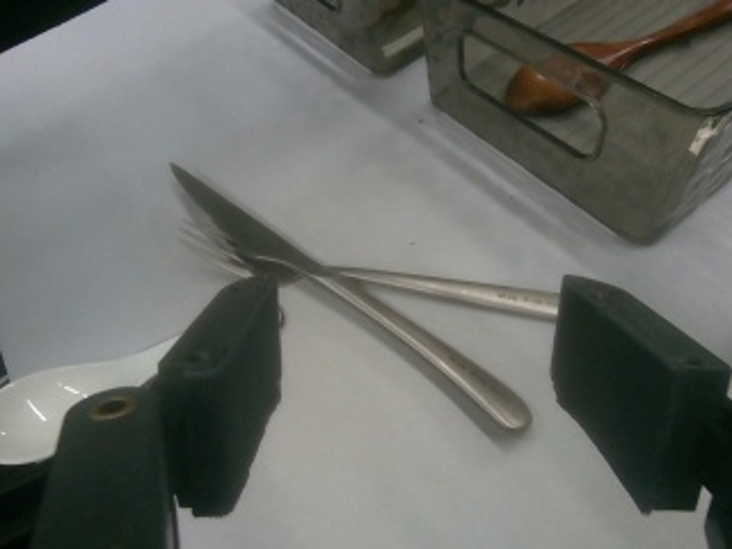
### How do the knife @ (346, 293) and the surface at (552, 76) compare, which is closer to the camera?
surface at (552, 76)

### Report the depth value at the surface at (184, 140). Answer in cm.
31.8

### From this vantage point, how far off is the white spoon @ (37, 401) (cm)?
21.7

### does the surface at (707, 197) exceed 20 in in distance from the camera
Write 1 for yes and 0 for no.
0

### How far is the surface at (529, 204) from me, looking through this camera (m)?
0.243

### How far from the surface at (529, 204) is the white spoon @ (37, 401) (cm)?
24.2

